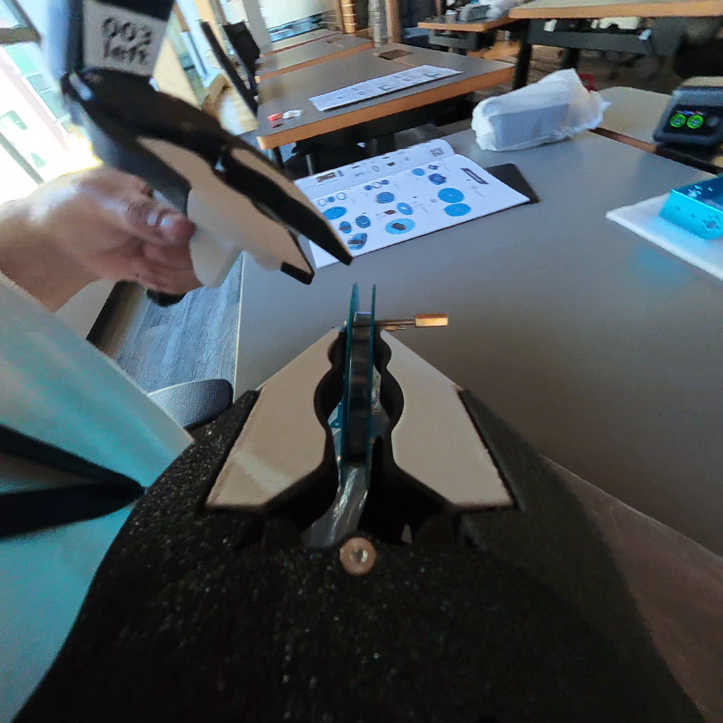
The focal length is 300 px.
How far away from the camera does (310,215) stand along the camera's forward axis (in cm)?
17.9

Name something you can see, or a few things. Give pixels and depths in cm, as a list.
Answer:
- blue anodised metal double-disc assembly (362, 375): 12.5 cm
- open illustrated instruction booklet (411, 196): 45.7 cm
- grey table (548, 313): 27.1 cm

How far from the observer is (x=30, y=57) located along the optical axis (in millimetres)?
2241

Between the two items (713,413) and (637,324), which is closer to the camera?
(713,413)

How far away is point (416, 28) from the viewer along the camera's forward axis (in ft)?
10.287

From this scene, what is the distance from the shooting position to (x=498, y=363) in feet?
0.812

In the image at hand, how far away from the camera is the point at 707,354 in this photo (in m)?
0.219

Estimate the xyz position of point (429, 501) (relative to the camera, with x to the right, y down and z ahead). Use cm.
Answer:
(1.5, 3.0, 6.5)

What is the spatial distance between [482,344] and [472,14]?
2.995 metres

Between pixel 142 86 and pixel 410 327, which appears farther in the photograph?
pixel 410 327

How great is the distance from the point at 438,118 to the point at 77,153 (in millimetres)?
3098

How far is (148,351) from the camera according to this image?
1.586 metres

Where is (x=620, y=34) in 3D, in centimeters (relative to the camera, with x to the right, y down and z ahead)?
(100.3, -126.6, 117.6)

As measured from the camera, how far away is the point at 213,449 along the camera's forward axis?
75mm

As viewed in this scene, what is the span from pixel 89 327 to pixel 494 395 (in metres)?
2.288

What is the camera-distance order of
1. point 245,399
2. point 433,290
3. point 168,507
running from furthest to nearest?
point 433,290, point 245,399, point 168,507

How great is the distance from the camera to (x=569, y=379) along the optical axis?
227 mm

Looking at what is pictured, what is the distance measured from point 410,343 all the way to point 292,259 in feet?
0.513
